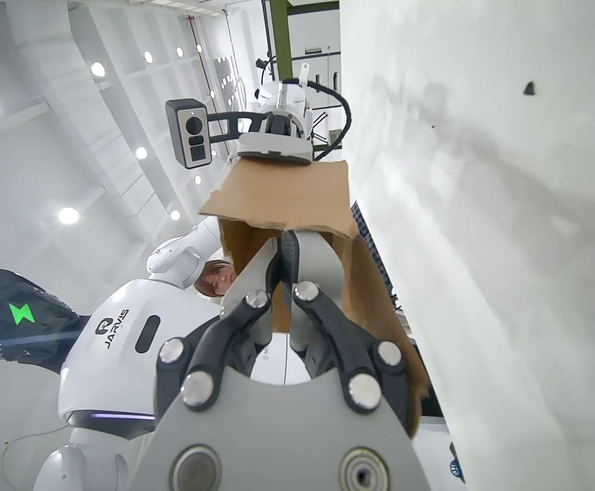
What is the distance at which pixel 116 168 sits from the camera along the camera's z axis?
4.02 m

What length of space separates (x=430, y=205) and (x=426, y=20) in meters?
0.17

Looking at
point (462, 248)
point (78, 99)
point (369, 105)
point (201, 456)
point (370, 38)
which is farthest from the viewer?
point (78, 99)

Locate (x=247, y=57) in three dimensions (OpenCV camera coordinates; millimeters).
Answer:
(-1191, -4945, 5932)

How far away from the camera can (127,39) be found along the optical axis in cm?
405.6

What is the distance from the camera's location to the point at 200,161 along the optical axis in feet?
0.82

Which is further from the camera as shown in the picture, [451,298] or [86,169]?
[86,169]

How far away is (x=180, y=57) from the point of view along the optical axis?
17.854ft

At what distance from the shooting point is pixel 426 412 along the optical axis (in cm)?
54.4

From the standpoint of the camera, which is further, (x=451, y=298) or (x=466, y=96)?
(x=451, y=298)

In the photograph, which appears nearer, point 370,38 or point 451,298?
point 451,298

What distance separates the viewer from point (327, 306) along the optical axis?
7.9cm

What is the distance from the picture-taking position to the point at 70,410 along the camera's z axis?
1.056 ft

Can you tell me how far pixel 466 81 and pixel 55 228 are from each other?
4.90 m

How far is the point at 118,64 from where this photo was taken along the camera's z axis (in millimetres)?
3882

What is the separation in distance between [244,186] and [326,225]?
58 millimetres

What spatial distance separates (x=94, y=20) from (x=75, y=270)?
13.964 ft

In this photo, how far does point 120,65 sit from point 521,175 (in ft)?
20.02

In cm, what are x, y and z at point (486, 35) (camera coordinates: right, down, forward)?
(12.4, -12.7, 12.2)

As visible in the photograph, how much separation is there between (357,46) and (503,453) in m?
0.55

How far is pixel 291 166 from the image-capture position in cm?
15.7

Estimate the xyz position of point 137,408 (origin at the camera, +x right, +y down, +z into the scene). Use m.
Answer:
(-0.251, 0.286, 0.339)

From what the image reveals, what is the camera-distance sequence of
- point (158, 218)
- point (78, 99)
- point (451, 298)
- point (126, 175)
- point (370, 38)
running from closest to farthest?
point (451, 298) → point (370, 38) → point (78, 99) → point (126, 175) → point (158, 218)
